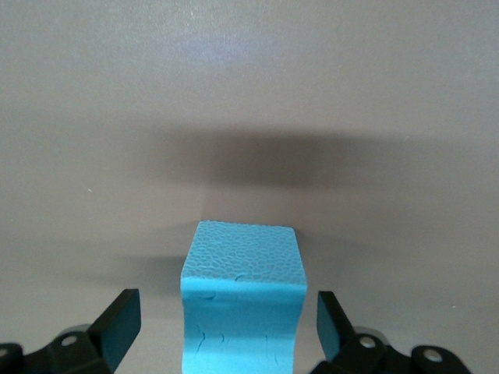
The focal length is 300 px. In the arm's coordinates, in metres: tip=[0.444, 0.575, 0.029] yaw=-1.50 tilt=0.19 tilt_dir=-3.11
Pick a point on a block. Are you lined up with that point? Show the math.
Block: pixel (243, 280)
Where the gripper would land: (231, 297)
Error right in the image ≈ 0.008 m
Error up in the image ≈ 0.024 m
Image right, in the arm's axes = (cos(yaw), sin(yaw)) = (cos(-1.50), sin(-1.50)) = (0.071, -0.997)
Image up, in the arm's axes = (-sin(yaw), cos(yaw)) = (0.997, 0.071)
Move = error right × image right + error up × image up = 0.008 × (0.071, -0.997) + 0.024 × (0.997, 0.071) = (0.024, -0.006) m
Target = tip + move = (0.444, 0.575) + (0.024, -0.006) = (0.468, 0.569) m
Length of the move = √(0.024² + (-0.006)²) = 0.025 m
Lined up (within 0.02 m)? 0.025 ≥ 0.02, so no
